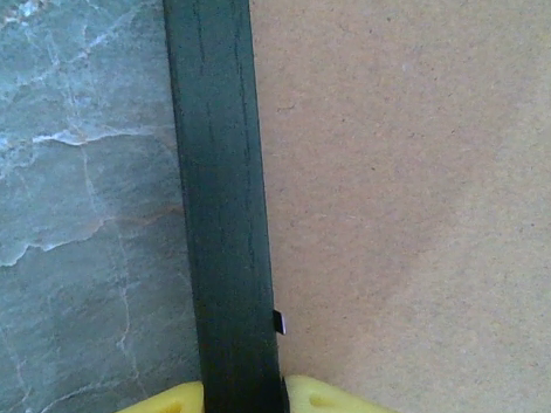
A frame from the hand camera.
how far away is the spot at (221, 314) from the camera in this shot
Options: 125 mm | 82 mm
82 mm
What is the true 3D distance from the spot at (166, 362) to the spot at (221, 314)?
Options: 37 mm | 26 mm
26 mm
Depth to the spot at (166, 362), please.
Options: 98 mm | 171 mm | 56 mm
98 mm
